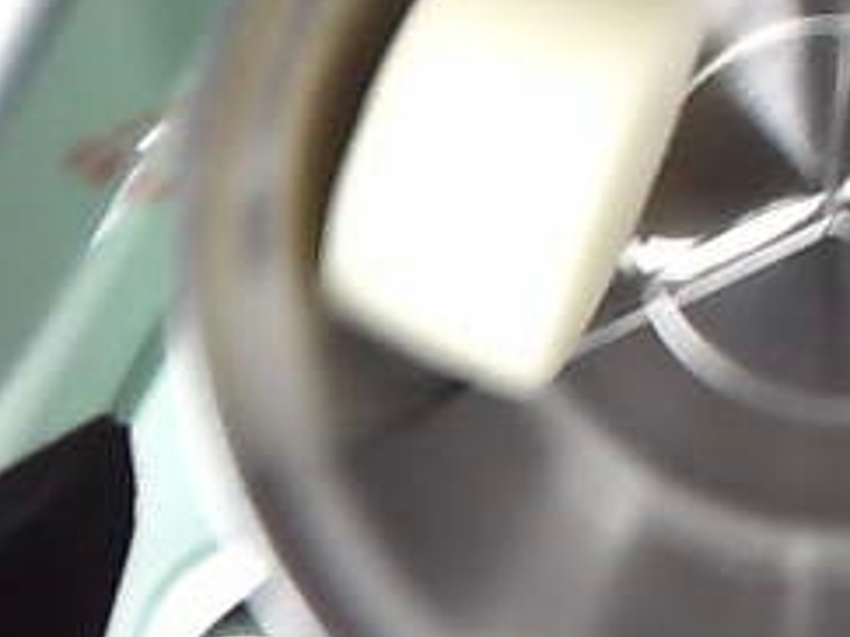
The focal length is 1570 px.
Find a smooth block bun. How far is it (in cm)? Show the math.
Location: (505, 148)
Edge pixels: (372, 79), (645, 204)
Size in pixels = sqrt((645 - 372)**2 + (204 - 79)**2) = 300 px
Physical size ~ 3.7 cm
Distance = focal length * physical size / size in pixels = 1570 * 3.7 / 300 = 19.4 cm
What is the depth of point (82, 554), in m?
0.113
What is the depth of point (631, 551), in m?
0.214
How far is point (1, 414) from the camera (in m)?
0.242
